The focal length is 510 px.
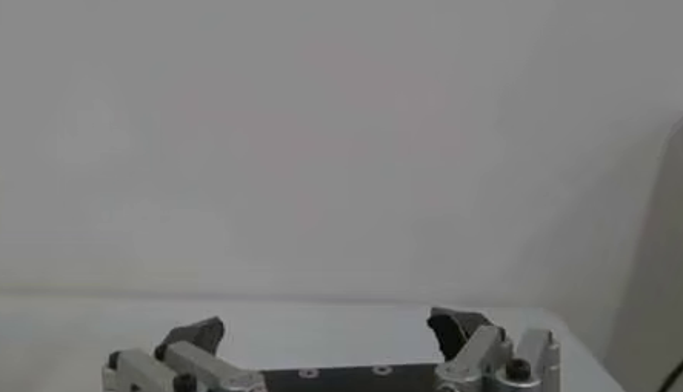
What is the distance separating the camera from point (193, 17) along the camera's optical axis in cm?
49.1

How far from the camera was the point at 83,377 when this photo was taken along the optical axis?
40.8cm

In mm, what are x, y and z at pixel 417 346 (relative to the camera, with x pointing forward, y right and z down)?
(483, 71, 142)

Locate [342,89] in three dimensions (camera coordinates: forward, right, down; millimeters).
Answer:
(510, 0, -106)

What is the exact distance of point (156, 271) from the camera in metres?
0.562

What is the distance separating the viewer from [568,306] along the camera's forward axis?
22.47 inches

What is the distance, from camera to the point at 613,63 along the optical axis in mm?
504

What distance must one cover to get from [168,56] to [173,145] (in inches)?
3.56

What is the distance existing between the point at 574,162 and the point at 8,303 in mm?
628

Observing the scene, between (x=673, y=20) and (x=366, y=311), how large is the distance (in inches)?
15.95

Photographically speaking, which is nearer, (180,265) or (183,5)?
(183,5)

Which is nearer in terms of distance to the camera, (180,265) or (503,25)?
(503,25)

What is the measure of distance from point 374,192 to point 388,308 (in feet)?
0.423

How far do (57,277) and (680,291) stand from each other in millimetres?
684

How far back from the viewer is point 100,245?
1.814 ft

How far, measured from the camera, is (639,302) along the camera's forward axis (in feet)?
1.855

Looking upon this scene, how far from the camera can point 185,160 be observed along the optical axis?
528 millimetres

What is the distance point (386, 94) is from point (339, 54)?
0.061 m

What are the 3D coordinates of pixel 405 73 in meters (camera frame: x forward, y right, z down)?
(0.507, 0.061, -0.120)

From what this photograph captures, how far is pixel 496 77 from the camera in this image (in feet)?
1.666

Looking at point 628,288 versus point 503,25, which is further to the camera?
point 628,288
